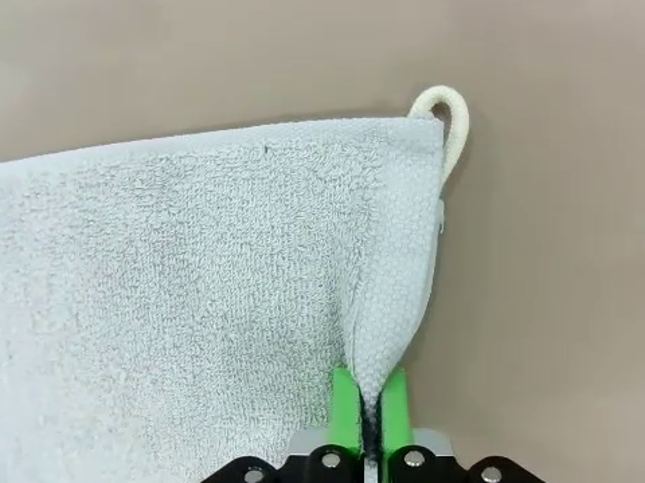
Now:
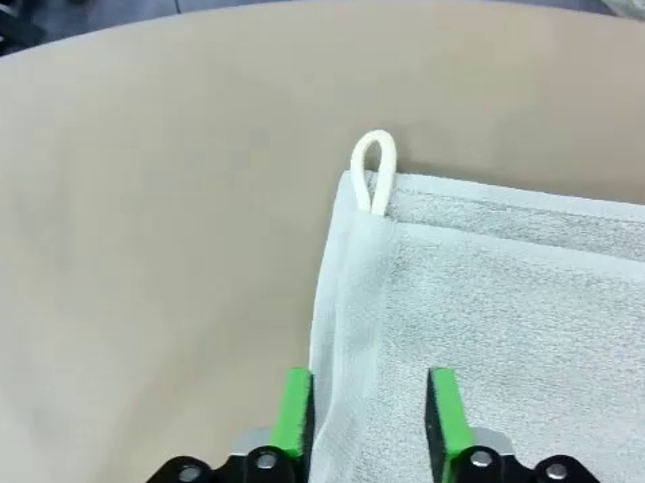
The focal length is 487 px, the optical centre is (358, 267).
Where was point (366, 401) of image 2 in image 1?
out of view
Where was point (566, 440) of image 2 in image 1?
[100, 395]
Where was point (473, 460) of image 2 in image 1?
on the gripper
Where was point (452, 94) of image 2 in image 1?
out of view
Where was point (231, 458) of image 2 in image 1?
on the gripper
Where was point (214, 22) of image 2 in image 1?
out of view
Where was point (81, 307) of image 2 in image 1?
out of view
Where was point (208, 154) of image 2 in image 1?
out of view
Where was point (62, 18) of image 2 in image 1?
out of view
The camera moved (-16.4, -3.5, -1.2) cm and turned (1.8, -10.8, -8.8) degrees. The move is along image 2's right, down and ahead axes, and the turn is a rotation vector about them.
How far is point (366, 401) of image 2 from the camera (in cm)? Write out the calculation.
Same point in image 1: out of view, so can't triangulate
Depth ≈ 21.3 cm
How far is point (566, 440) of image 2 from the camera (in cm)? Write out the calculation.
Same point in image 1: (100, 395)
Lens distortion: too large to triangulate
Depth ≈ 19.1 cm
